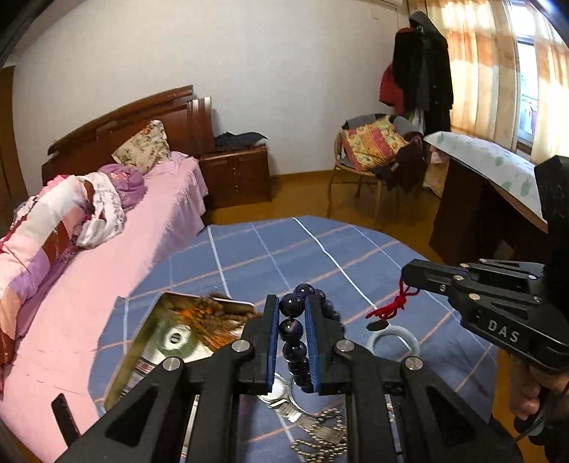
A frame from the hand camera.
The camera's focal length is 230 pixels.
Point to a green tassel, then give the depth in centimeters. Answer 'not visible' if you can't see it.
not visible

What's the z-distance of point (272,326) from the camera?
around 9.1 cm

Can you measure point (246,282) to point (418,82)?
around 188.3 cm

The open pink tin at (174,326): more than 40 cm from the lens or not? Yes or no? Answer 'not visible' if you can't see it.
not visible

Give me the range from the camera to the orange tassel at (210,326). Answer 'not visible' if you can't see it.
around 26.1 cm

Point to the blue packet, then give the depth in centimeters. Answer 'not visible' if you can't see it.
not visible

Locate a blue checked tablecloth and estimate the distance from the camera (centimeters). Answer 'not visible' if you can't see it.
(288,254), 40.4 cm

